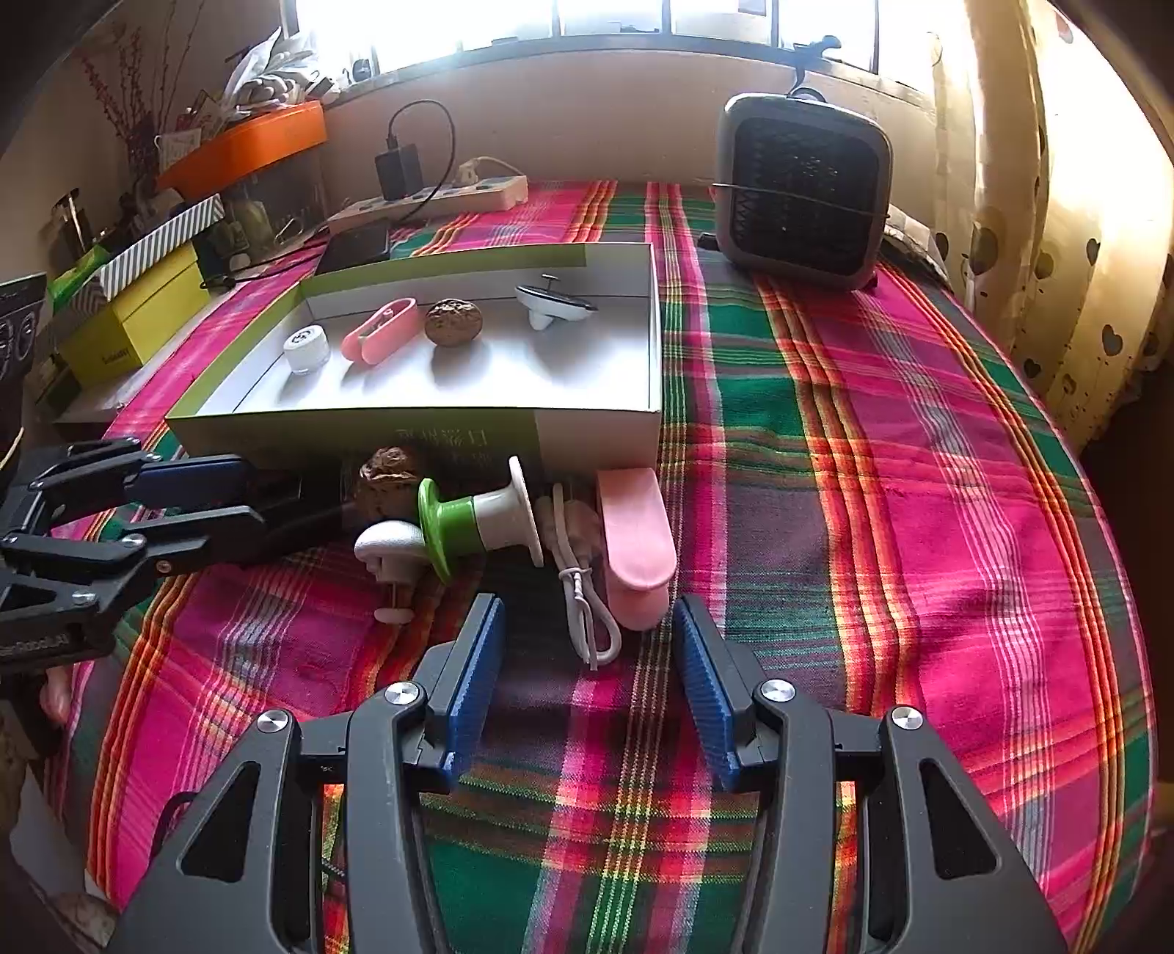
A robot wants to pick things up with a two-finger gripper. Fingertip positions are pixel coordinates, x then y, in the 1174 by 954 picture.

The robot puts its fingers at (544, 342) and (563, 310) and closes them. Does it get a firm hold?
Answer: Yes

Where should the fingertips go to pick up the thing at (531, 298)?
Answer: [[500, 321], [613, 327]]

